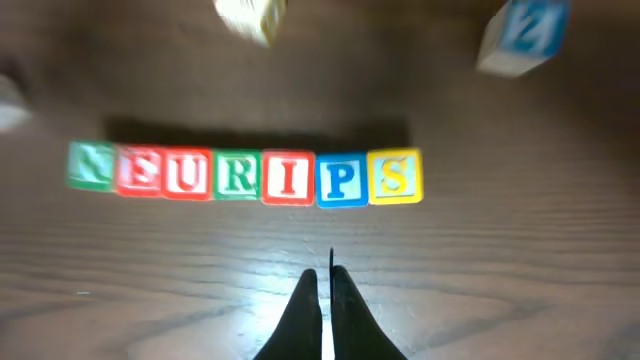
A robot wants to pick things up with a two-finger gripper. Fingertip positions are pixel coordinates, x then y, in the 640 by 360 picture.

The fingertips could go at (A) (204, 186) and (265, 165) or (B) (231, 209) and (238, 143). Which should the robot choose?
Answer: B

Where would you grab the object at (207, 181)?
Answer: [[249, 214], [251, 138]]

